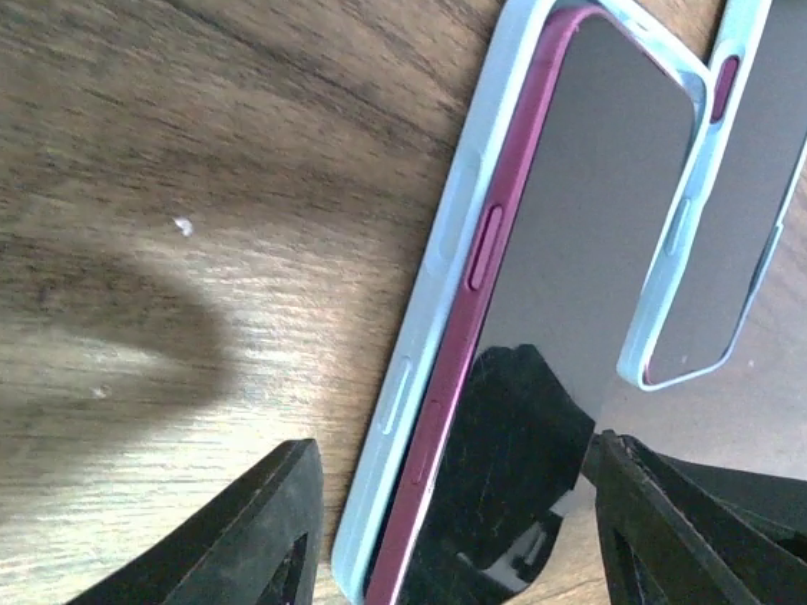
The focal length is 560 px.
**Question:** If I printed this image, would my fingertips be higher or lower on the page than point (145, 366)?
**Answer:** The fingertips are lower in the image.

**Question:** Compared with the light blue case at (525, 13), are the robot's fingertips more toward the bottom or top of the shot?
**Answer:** The robot's fingertips are nearer the bottom of the shot than the light blue case at (525, 13).

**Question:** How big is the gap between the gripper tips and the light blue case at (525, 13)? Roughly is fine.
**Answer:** 83 millimetres, roughly.

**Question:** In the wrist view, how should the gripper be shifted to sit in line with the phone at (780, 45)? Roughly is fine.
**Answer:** Move 99 millimetres to the right and 61 millimetres up.

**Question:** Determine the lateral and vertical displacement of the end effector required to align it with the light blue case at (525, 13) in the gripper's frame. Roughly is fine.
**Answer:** Aligning the claw with the light blue case at (525, 13) in the gripper frame takes 12 millimetres to the right and 70 millimetres up.

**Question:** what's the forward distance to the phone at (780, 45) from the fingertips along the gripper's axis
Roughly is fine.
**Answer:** 112 millimetres or so.

